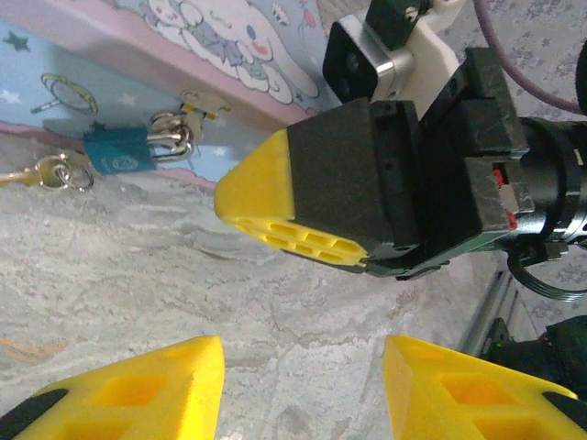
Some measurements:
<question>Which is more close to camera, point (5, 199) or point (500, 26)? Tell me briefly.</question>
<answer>Point (5, 199) is closer.</answer>
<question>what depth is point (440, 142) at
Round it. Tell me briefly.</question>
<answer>Point (440, 142) sits about 0.12 m away.</answer>
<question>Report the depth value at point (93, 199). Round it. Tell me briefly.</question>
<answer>Approximately 0.16 m.</answer>
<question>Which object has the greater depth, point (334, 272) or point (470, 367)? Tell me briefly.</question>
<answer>Point (334, 272) is further.</answer>
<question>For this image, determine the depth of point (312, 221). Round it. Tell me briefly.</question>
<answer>The depth is 0.12 m.</answer>
